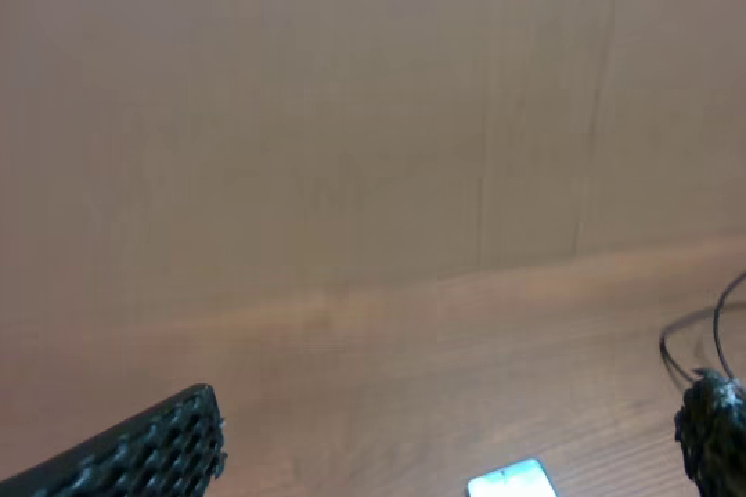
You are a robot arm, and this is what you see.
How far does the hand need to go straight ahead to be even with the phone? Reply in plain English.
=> Roughly 21.1 centimetres.
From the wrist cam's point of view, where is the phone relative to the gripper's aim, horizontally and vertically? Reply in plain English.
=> The offset is 7.4 centimetres right and 29.9 centimetres down.
